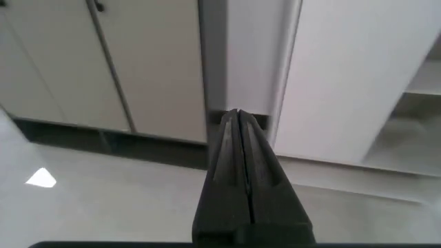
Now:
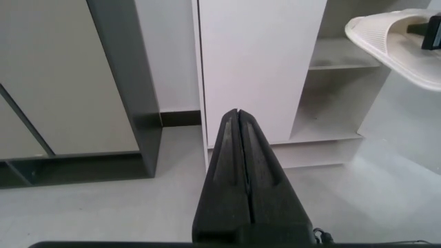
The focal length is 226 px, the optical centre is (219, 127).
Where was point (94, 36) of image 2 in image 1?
[195, 35]
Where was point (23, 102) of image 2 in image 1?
[125, 84]
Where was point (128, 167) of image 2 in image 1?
[192, 156]
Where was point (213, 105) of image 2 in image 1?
[287, 114]
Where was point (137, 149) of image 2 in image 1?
[205, 141]
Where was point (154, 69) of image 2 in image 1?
[230, 69]
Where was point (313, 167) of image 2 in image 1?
[381, 198]
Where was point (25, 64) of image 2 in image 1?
[135, 53]
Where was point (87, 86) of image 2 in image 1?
[178, 78]
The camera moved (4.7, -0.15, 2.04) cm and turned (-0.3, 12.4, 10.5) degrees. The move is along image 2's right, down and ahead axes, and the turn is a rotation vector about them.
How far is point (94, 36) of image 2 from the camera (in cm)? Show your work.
Match in image 1: (195, 35)
Lens distortion: small
Without the rotation = (195, 35) rotated by (0.3, -12.4, -10.5) degrees = (126, 39)
Shift in x = 126 - 94 = 32 px
Pixels from centre = 126 - 219 = -93 px
Depth = (focal length * move right - pixels from centre * move ahead) / shift = (226 * 4.7 - (-93) * 2.04) / 32 = (1062.2 - (-189.72)) / 32 = 1251.92 / 32 = 39.1 cm
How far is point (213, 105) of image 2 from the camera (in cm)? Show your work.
Match in image 1: (287, 114)
Lens distortion: small
Without the rotation = (287, 114) rotated by (0.3, -12.4, -10.5) degrees = (233, 106)
Shift in x = 233 - 213 = 20 px
Pixels from centre = 233 - 219 = 14 px
Depth = (focal length * move right - pixels from centre * move ahead) / shift = (226 * 4.7 - 14 * 2.04) / 20 = (1062.2 - 28.56) / 20 = 1033.64 / 20 = 51.7 cm
